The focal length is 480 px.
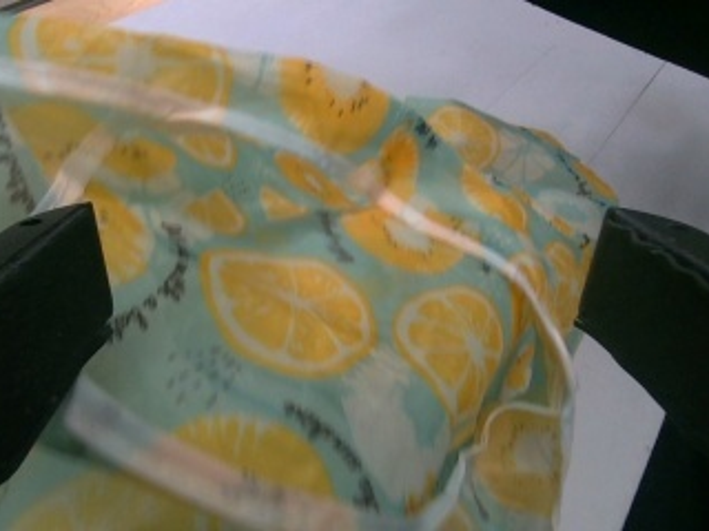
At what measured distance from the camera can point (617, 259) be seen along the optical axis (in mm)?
82

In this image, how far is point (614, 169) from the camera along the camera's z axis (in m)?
0.39

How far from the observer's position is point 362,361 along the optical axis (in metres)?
0.17

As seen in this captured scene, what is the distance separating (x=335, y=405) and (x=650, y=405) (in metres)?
0.21

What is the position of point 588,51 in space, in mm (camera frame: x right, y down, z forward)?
(229, -211, 495)

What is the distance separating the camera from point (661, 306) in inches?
2.93

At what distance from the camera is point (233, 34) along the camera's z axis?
16.34 inches

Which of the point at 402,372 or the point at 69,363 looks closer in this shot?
the point at 69,363

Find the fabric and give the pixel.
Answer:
(309, 299)

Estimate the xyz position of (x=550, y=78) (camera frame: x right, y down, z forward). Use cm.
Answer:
(17.7, -17.0, 45.3)

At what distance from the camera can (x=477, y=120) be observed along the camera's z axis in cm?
31.8

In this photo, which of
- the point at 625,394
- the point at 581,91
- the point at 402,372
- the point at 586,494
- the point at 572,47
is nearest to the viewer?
the point at 402,372

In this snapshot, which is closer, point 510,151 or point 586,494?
point 586,494

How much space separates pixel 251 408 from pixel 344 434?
0.100 feet

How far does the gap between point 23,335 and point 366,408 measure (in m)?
0.12

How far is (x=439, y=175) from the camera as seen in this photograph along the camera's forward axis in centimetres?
22.4

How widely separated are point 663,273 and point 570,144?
361 millimetres

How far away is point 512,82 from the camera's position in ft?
1.43
